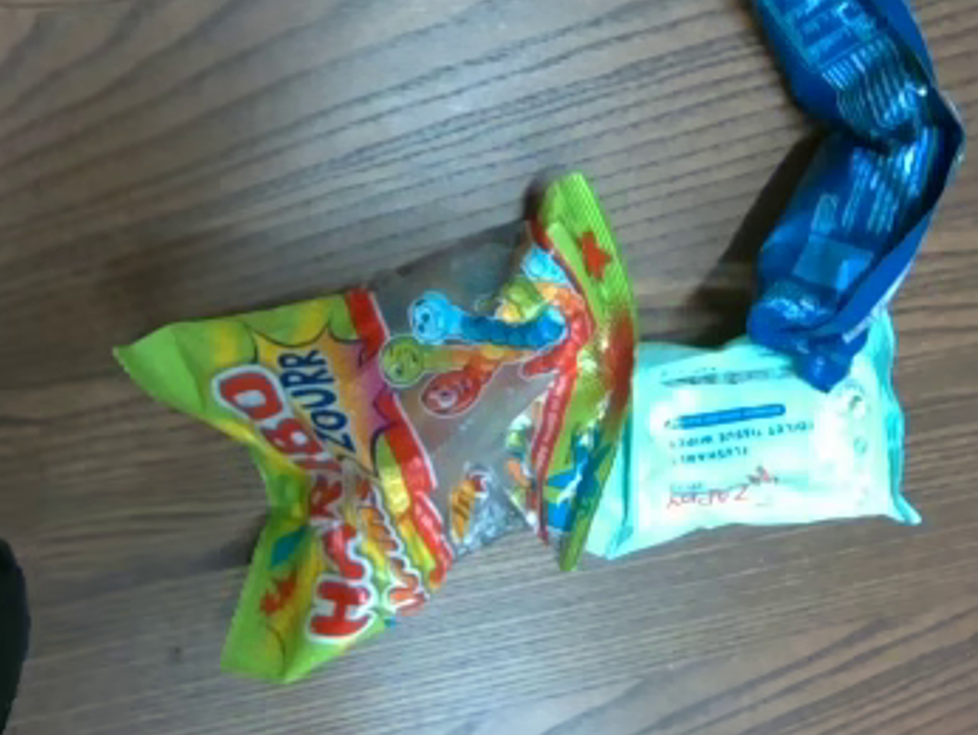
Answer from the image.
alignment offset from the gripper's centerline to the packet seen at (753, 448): Right 9 centimeters, down 13 centimeters.
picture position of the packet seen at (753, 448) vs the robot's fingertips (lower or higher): Higher.
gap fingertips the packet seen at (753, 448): 26 centimeters.
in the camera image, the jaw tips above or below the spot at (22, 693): Above.
